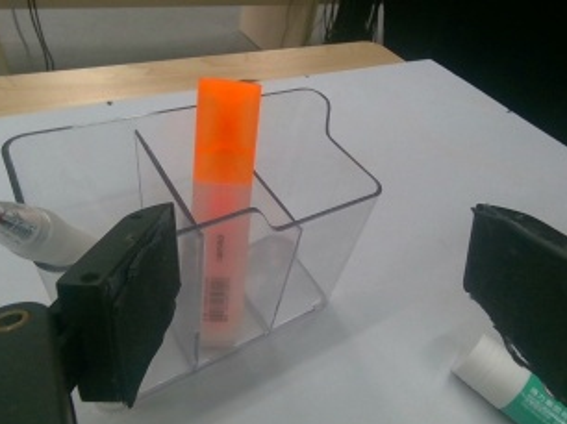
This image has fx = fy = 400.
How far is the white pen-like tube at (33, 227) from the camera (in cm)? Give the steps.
Actual span ~ 1.0 cm
Endpoints: (19, 254), (43, 210)
Span in the image = sqrt((43 - 19)**2 + (254 - 210)**2) = 50 px
Distance from the camera = focal length * actual span / span in the image = 400 * 1.0 / 50 = 8.0 cm
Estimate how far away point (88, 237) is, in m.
0.092
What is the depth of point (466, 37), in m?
0.978
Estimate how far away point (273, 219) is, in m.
0.158
